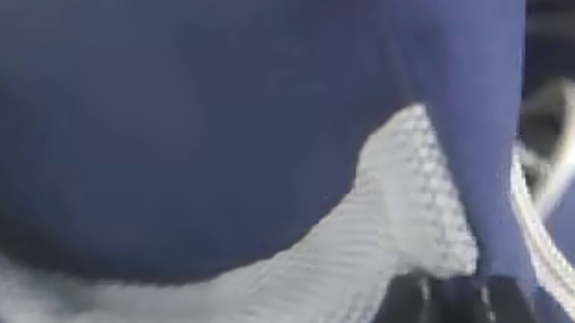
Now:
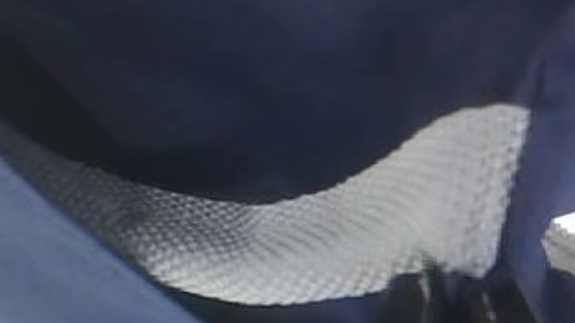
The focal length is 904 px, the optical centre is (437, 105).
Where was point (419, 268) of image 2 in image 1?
moved
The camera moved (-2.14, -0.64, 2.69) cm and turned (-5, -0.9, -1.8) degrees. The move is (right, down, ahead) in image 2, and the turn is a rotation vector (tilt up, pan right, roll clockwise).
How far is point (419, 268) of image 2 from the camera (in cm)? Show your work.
Match in image 1: it moved, so can't triangulate
Estimated depth ≈ 11.5 cm
